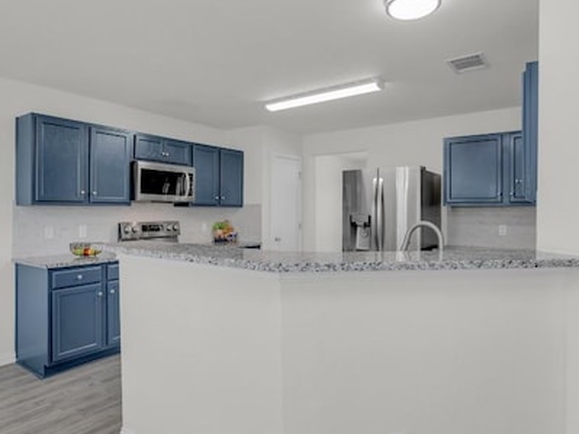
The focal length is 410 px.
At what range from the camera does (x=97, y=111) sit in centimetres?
409

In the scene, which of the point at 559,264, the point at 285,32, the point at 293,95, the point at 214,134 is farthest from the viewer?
the point at 214,134

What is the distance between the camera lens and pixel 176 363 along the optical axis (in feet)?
6.46

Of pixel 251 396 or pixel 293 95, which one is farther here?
pixel 293 95

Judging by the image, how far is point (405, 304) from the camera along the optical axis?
162cm

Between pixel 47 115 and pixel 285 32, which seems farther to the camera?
pixel 47 115

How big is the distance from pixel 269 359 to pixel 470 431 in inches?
34.5

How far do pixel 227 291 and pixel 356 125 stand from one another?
423cm

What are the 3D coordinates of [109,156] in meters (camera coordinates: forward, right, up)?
(3.91, -1.76, 0.60)

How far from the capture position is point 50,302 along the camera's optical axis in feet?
10.4

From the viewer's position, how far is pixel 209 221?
537cm

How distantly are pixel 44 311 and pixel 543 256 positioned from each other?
3.37 metres

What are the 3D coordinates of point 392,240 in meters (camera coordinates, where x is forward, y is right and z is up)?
(4.34, 1.08, -0.24)

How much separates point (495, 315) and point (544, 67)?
1152 millimetres

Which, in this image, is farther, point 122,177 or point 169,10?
point 122,177

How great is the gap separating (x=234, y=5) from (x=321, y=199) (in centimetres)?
438

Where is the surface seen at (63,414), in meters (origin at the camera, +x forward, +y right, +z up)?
(2.58, -1.44, -1.25)

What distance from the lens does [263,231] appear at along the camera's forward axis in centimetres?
547

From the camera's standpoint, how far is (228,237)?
5.31 meters

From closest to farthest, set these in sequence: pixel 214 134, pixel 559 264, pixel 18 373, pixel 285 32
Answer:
pixel 559 264 < pixel 285 32 < pixel 18 373 < pixel 214 134

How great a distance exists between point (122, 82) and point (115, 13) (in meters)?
1.31

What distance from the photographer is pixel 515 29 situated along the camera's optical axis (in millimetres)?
2566

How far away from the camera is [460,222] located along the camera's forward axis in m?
4.89
